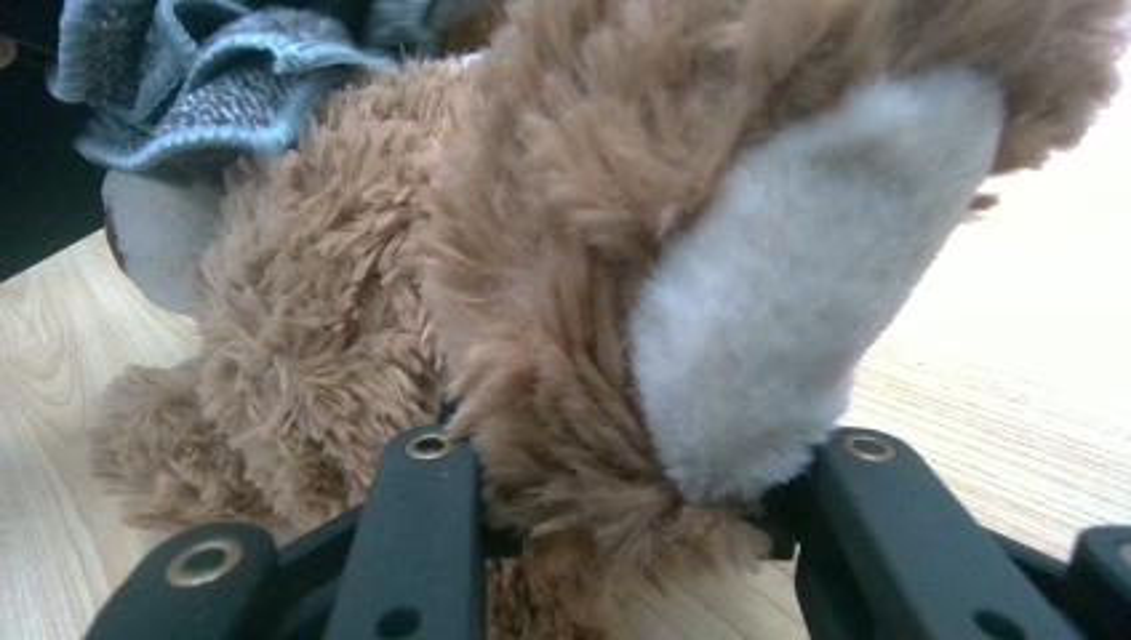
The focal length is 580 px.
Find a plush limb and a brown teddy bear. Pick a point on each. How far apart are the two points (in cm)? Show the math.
Plush limb: pixel (774, 292), depth ≈ 6.0 cm
Brown teddy bear: pixel (596, 233), depth ≈ 6.6 cm
Offset across the image ≈ 1.9 cm
Depth offset = 6.6 − 6.0 = 0.6 cm
Straight-line distance = √(offset across the image² + depth offset²) = √(1.9² + 0.6²) = 2.0 cm
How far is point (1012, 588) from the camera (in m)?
0.051
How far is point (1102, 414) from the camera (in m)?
0.146
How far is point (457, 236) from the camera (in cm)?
7.9
